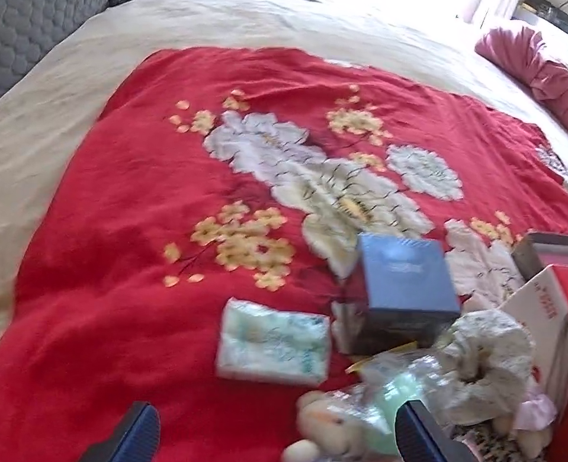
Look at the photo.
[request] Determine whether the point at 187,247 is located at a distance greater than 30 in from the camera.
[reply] no
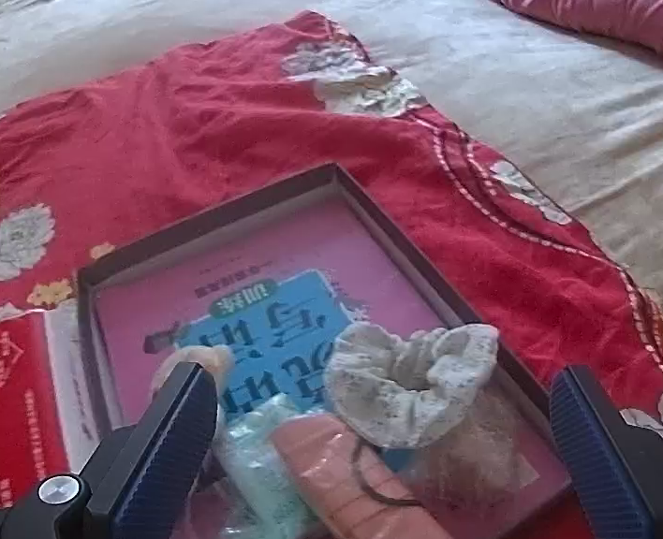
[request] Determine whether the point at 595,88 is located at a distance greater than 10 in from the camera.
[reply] yes
